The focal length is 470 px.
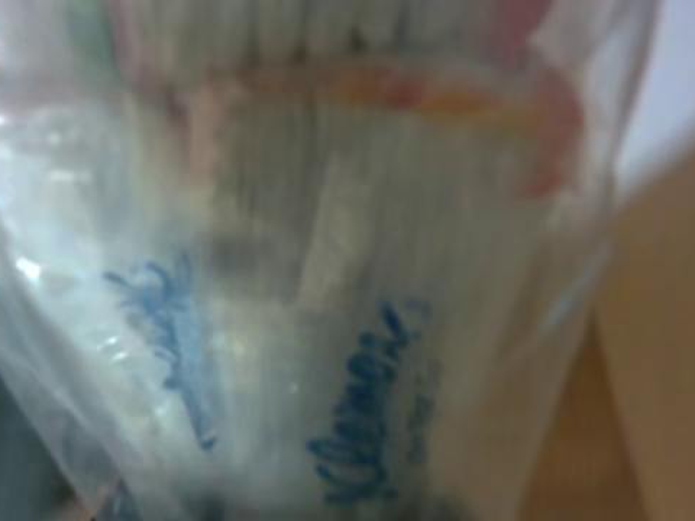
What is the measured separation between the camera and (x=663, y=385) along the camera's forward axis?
1.773 feet

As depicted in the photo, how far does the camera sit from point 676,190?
0.55m

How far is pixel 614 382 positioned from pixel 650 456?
88 mm

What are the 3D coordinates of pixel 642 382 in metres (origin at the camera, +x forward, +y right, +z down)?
(0.569, 0.335, 0.140)

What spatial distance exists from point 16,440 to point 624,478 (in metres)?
0.65

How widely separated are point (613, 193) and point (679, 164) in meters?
0.08

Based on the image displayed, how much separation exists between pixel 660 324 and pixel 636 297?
45 millimetres

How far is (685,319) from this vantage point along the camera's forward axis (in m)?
0.52

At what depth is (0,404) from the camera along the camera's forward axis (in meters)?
0.42

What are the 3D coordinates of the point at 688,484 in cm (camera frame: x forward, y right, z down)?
(50.5, 34.0, 22.5)

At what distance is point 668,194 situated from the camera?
56.0 cm

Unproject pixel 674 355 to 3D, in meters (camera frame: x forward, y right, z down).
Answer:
(0.532, 0.345, 0.101)

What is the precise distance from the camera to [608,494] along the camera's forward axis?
1.801 feet

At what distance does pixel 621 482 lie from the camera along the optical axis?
55.8 cm

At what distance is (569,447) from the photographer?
0.56 m

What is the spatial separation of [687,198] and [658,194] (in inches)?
1.45

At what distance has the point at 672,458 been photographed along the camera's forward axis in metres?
0.52
